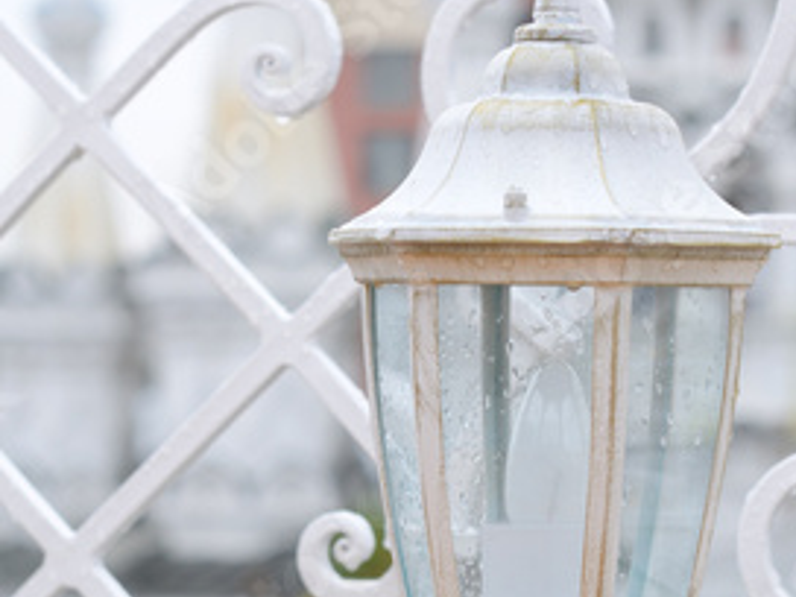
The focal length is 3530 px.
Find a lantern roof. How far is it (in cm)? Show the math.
Pixel: (551, 147)
Endpoints: (335, 235), (680, 136)
Size in the image = sqrt((680 - 335)**2 + (235 - 136)**2) = 359 px
Physical size ~ 11.6 cm
Distance from the camera = focal length * physical size / size in the image = 3530 * 11.6 / 359 = 114.1 cm
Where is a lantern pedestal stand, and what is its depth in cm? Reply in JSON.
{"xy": [551, 563], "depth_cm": 114.3}
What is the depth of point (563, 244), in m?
1.104
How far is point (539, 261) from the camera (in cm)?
111.0
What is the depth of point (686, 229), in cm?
111.8
